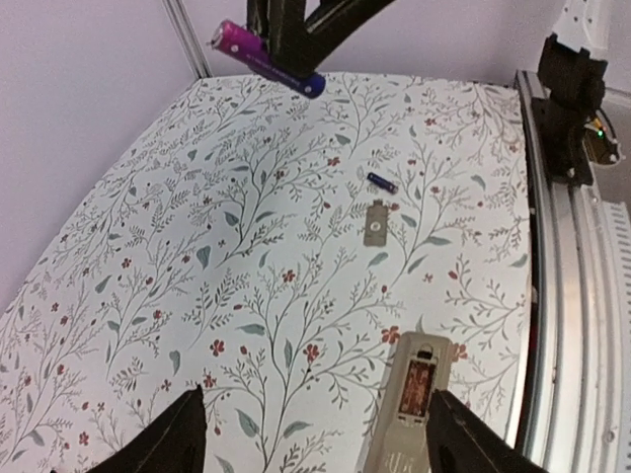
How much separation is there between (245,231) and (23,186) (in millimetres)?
422

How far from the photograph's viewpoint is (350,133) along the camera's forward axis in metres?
0.491

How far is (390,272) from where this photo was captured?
0.338 metres

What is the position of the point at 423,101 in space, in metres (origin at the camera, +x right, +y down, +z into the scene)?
(0.175, -0.217, 0.511)

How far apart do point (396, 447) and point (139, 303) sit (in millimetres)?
323

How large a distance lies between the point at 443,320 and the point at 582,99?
32.2cm

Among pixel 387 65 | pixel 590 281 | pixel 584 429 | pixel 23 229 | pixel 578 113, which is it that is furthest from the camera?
pixel 387 65

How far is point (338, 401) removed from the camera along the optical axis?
0.271 m

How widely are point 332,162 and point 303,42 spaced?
360 millimetres

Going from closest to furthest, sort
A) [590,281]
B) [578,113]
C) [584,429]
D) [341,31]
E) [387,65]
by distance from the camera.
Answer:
1. [341,31]
2. [584,429]
3. [590,281]
4. [578,113]
5. [387,65]

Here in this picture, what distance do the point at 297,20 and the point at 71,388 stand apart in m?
0.441

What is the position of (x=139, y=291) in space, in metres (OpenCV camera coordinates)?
(-0.218, 0.068, 0.386)

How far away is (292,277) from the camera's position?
0.359 metres

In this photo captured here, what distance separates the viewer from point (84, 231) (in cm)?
48.6

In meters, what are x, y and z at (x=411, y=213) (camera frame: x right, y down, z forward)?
(0.108, -0.026, 0.379)

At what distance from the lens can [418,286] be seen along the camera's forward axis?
323 mm

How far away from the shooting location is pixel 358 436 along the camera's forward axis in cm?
24.9

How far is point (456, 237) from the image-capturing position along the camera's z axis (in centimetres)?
34.8

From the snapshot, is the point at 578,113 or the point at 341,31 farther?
the point at 578,113

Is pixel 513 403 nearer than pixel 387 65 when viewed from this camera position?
Yes

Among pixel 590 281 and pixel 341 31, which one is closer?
pixel 341 31

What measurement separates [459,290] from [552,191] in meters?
0.192

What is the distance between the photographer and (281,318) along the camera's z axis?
0.331 metres
